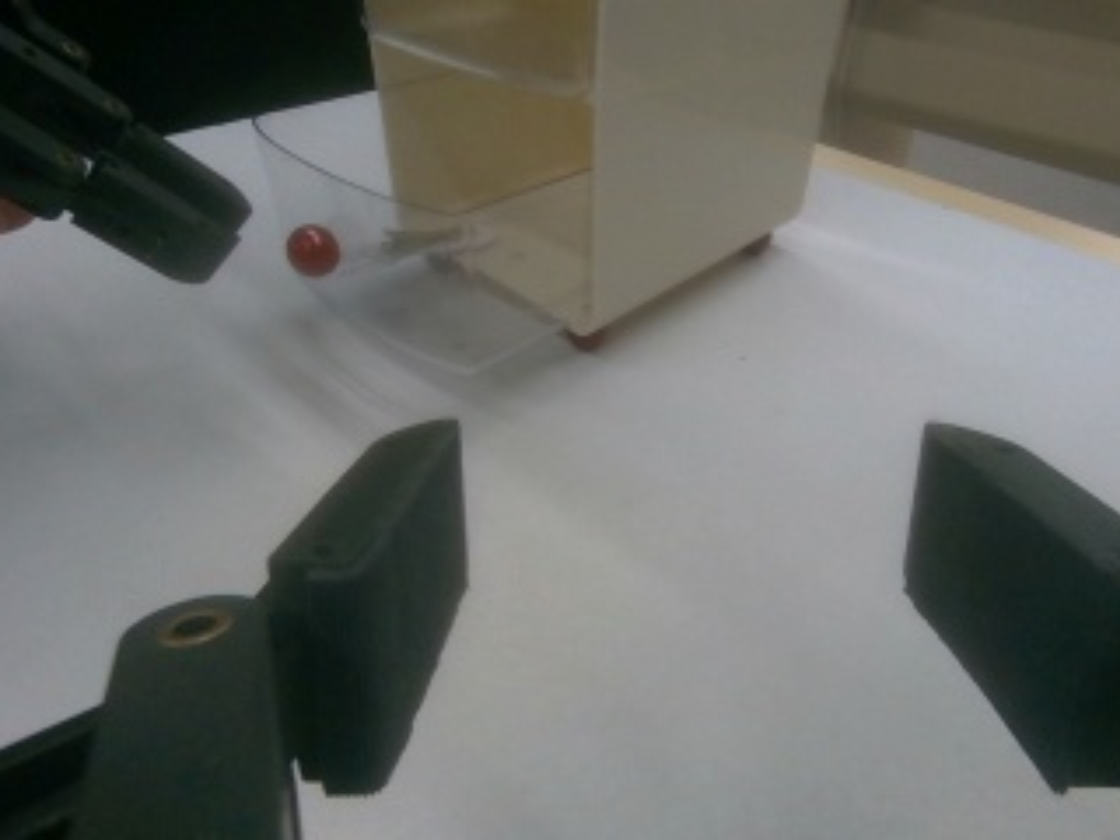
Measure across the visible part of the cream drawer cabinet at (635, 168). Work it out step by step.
Real size ≈ 19.0 cm
Endpoints: (390, 168), (806, 168)
Size in the image = 806 − 390 = 416 px
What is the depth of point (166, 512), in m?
0.232
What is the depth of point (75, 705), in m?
0.184
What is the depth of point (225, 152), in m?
0.434
